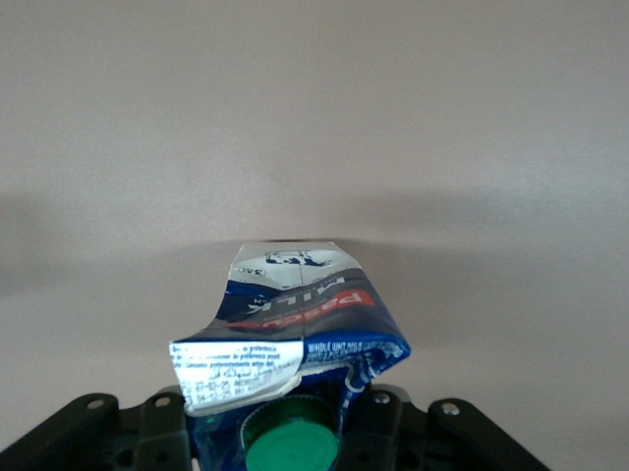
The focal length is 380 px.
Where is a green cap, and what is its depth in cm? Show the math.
Location: (287, 436)
Opposite edges: (241, 433), (333, 433)
Apparent size = 333 - 241 = 92 px
Physical size ~ 2.7 cm
Distance = focal length * physical size / apparent size = 380 * 2.7 / 92 = 11.2 cm
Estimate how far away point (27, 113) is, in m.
0.317
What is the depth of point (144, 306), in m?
0.337
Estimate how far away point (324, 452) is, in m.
0.114
